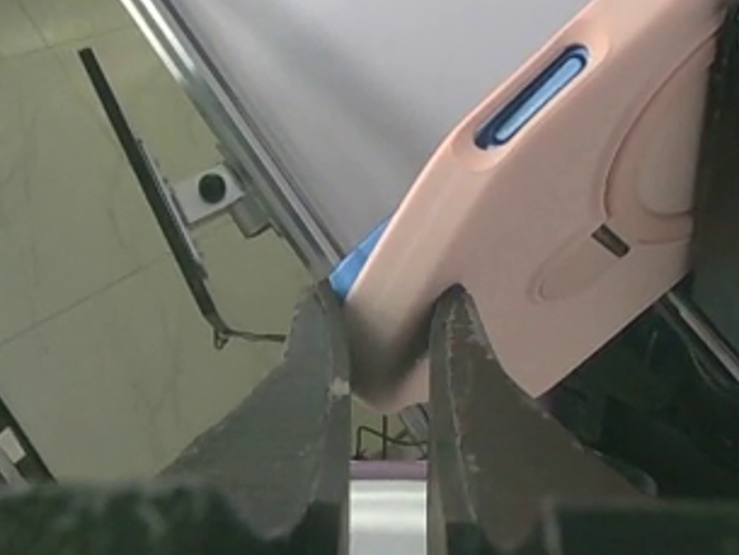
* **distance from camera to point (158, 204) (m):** 0.700
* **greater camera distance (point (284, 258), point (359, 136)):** point (284, 258)
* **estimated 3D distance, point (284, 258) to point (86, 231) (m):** 2.204
